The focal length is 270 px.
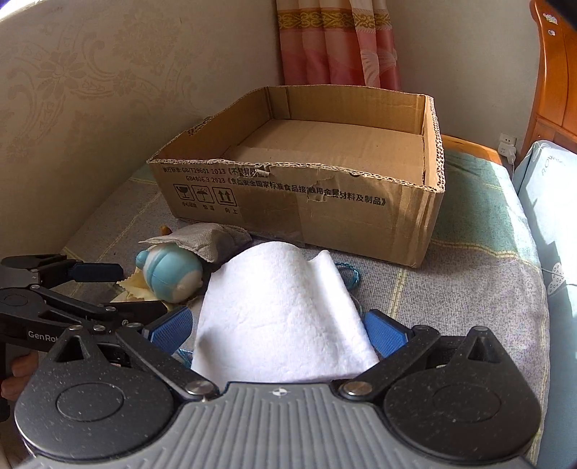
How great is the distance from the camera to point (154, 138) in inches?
16.92

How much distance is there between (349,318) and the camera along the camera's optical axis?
0.438ft

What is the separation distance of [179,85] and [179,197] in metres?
0.338

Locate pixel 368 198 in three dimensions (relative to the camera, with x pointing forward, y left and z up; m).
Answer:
(0.163, -0.057, 0.032)

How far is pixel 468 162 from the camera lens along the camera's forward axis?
0.285 metres

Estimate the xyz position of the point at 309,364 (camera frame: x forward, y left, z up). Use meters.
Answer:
(0.114, -0.014, -0.053)

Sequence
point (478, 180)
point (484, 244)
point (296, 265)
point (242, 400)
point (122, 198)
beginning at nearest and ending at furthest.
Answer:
point (242, 400)
point (296, 265)
point (484, 244)
point (478, 180)
point (122, 198)

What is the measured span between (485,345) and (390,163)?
25.0 centimetres

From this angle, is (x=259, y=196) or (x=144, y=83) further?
(x=144, y=83)

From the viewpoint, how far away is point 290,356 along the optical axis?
11.7 centimetres

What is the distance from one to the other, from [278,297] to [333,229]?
0.274 ft

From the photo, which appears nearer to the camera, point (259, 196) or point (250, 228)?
point (259, 196)

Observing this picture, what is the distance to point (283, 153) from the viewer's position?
1.012 feet

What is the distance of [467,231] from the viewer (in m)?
0.210

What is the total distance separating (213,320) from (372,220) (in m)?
0.120

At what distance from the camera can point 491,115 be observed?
75.9cm

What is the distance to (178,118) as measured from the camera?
46.3cm

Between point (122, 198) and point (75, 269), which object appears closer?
point (75, 269)

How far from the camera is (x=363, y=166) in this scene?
0.279 meters

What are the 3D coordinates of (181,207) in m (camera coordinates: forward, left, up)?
(0.262, 0.100, 0.041)

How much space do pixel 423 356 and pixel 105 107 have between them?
47.9 centimetres

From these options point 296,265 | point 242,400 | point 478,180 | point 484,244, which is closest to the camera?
point 242,400

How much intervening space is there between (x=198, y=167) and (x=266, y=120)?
0.244 metres
